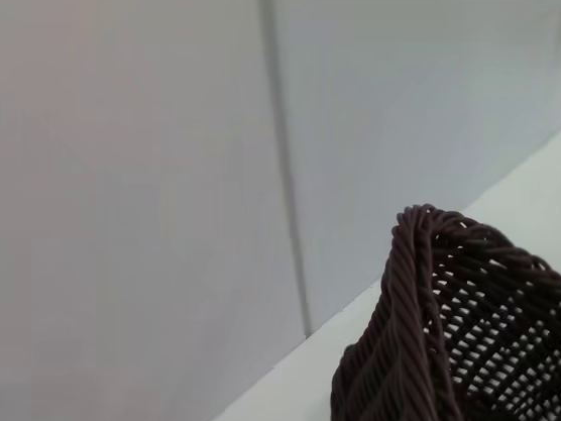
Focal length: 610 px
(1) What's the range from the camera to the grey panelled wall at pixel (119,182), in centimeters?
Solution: 34.3 centimeters.
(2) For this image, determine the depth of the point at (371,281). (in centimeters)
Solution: 59.4 centimeters.
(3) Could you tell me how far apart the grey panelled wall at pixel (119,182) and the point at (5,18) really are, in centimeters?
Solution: 10.1 centimeters.
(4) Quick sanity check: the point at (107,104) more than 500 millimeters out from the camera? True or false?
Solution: False.
